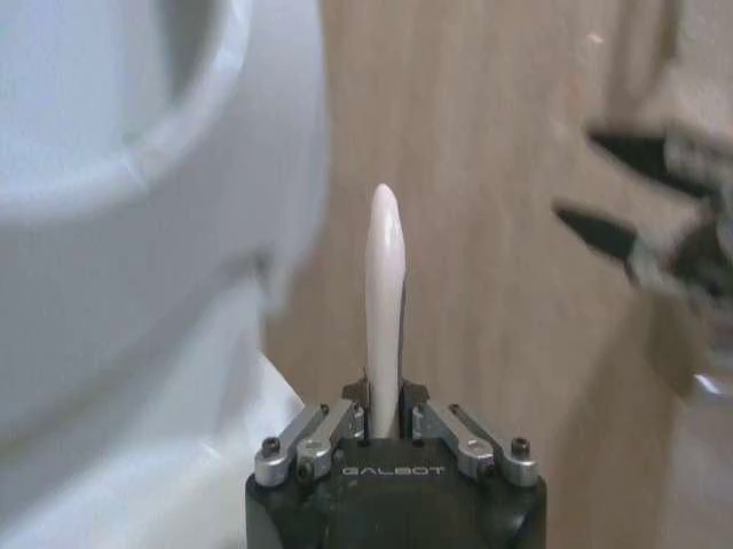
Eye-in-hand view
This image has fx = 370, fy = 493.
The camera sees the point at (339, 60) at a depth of 52 cm.
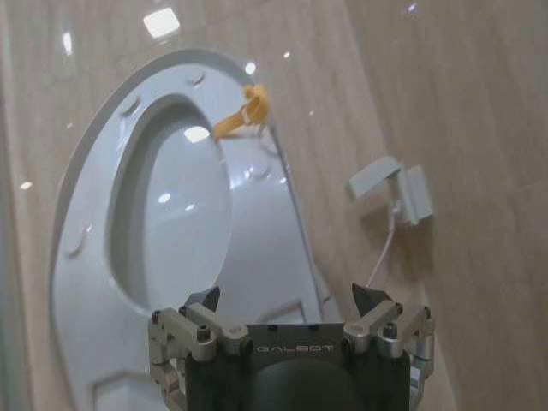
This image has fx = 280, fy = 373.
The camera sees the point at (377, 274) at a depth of 62 cm.
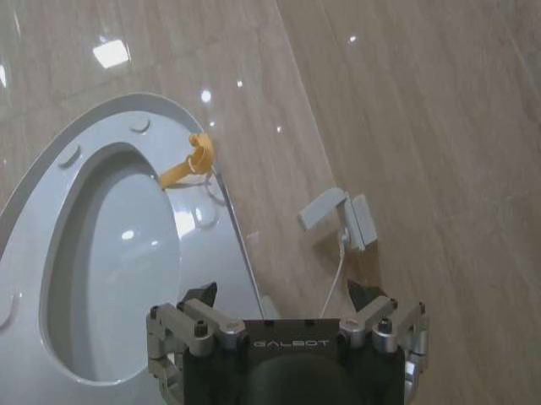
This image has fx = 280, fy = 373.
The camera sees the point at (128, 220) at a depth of 48 cm.
